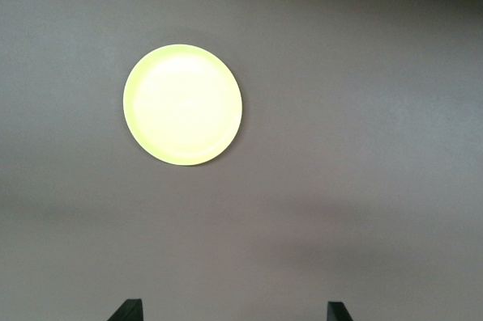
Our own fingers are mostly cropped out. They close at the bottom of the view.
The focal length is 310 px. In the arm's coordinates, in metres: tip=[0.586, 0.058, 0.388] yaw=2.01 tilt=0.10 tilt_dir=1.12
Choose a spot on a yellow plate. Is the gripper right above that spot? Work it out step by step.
Yellow plate: at (181, 95)
Going straight down, the gripper lands at: (236, 187)
Error right in the picture ≈ -0.083 m
Error up in the picture ≈ 0.154 m
Picture right, in the arm's axes = (cos(yaw), sin(yaw)) = (cos(2.01), sin(2.01)) = (-0.425, 0.905)
Picture up, in the arm's axes = (-sin(yaw), cos(yaw)) = (-0.905, -0.425)
Move = error right · picture right + error up · picture up = -0.083 · (-0.425, 0.905) + 0.154 · (-0.905, -0.425) = (-0.104, -0.141) m
New position = tip + move = (0.586, 0.058) + (-0.104, -0.141) = (0.482, -0.083) m
Length of the move = √((-0.104)² + (-0.141)²) = 0.175 m
Lined up (within 0.02 m)? 0.175 ≥ 0.02, so no
